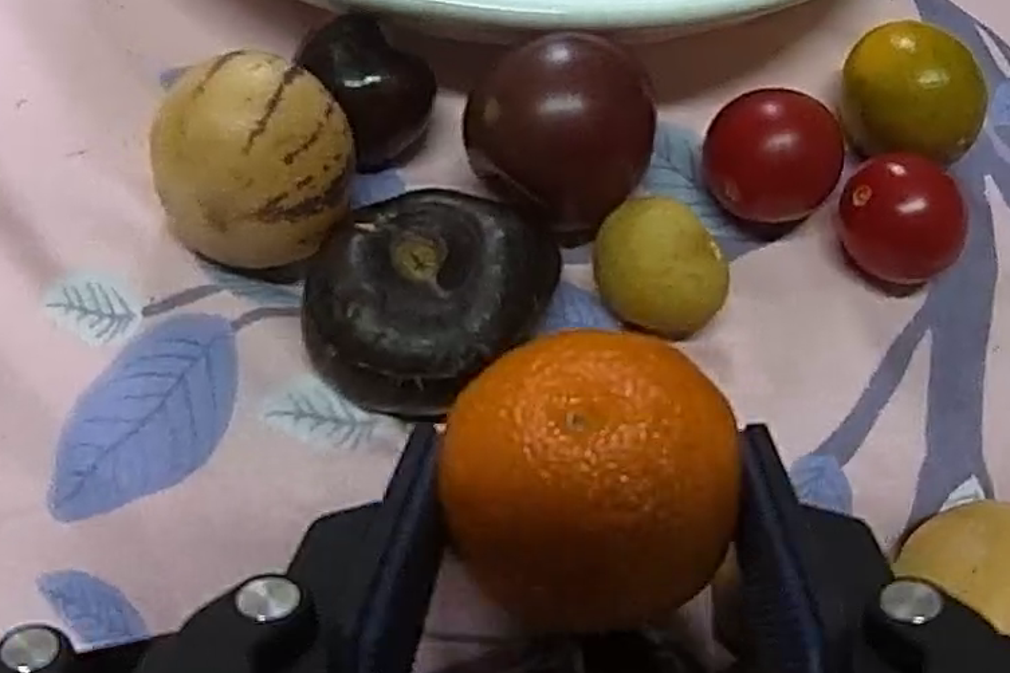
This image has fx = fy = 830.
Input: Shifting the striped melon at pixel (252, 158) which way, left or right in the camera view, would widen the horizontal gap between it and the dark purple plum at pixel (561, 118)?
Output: left
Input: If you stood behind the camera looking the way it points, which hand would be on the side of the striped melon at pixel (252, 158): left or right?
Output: left
